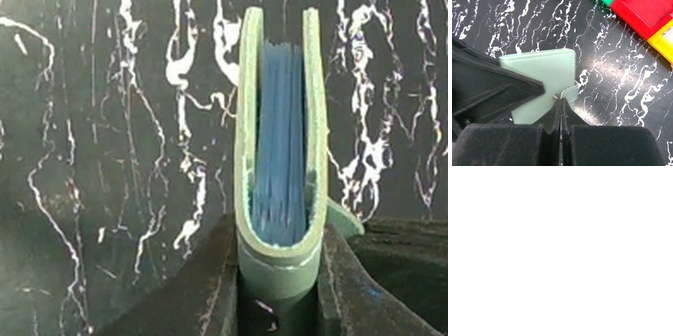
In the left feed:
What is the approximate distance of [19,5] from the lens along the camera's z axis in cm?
34.8

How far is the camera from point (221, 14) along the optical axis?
0.43 meters

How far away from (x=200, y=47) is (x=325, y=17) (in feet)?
0.40

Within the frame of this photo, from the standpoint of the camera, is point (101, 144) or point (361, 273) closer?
point (361, 273)

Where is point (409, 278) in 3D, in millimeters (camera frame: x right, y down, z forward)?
(43, 25, 151)

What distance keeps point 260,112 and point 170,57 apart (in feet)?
0.97

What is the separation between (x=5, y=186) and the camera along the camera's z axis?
1.161ft

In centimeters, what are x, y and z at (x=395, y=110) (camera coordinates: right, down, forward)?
(14.8, -4.9, 56.5)

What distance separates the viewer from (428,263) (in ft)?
0.48

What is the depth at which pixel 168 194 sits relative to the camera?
42.1cm

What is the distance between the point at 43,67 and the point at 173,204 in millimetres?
118

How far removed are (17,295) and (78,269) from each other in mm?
35

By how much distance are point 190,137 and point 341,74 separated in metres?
0.15

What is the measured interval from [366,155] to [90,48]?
26.2cm

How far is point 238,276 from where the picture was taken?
10.8 centimetres

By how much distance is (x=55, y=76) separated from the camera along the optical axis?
365 mm

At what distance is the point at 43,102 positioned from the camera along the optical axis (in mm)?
362

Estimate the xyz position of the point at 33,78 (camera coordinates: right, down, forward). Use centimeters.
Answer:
(-9.8, -4.7, 35.7)

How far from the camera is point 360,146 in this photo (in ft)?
1.77
